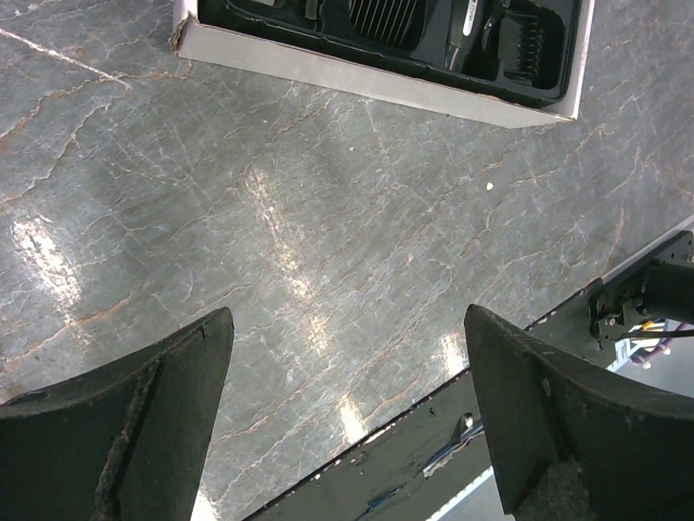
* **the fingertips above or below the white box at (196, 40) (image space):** below
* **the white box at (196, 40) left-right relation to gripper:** left
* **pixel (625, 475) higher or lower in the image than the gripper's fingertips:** lower
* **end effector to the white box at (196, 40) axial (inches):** 5.3
